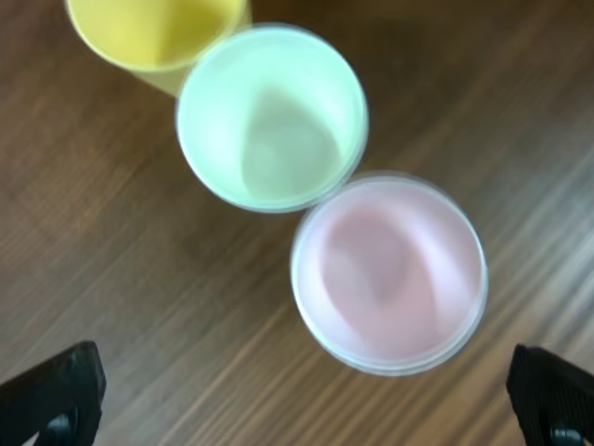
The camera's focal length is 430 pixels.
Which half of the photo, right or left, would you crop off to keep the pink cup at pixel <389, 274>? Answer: Left.
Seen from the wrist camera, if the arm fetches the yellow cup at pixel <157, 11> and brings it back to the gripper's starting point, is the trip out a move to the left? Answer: Yes.
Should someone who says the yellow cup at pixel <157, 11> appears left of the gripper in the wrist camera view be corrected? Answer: No.
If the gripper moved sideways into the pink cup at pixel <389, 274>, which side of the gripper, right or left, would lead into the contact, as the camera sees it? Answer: Right.
